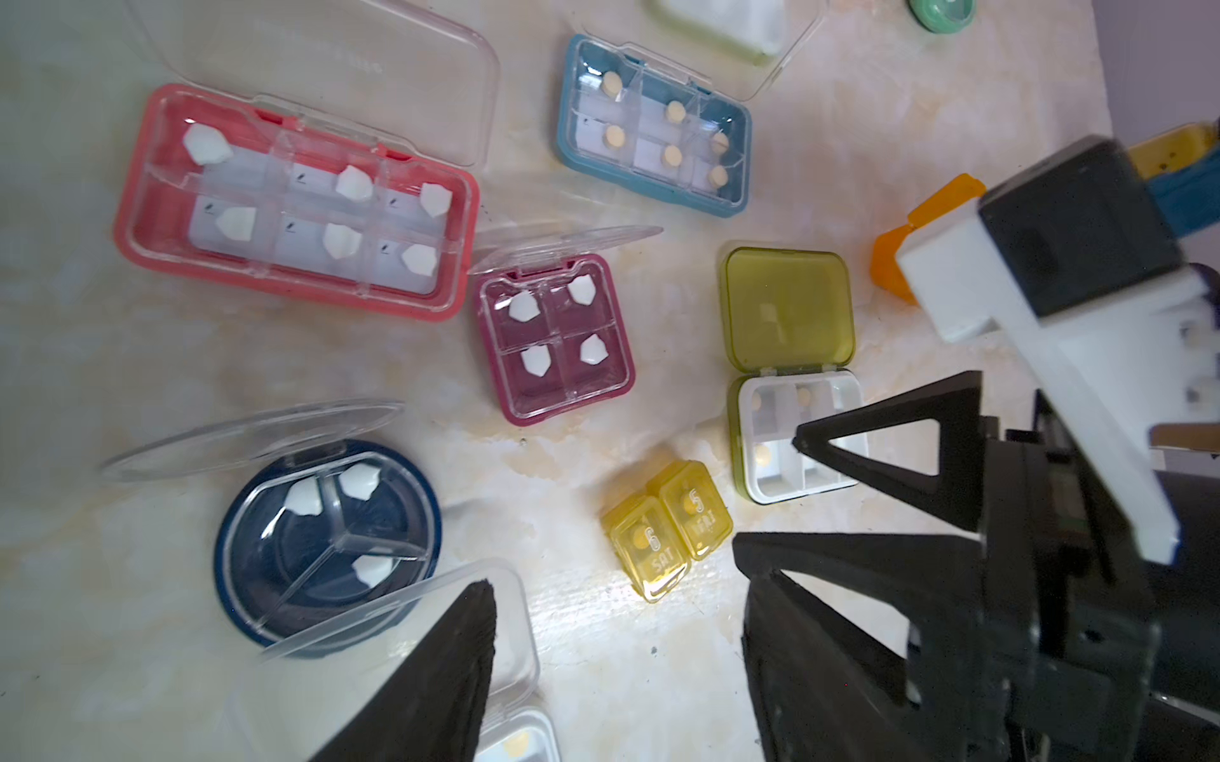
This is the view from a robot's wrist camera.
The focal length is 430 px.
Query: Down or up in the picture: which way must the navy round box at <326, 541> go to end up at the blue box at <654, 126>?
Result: Up
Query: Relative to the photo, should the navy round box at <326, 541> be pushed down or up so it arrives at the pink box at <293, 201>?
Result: Up
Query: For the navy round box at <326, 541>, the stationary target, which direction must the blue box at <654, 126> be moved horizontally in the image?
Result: Left
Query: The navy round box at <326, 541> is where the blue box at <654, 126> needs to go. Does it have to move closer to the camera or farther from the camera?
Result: Closer
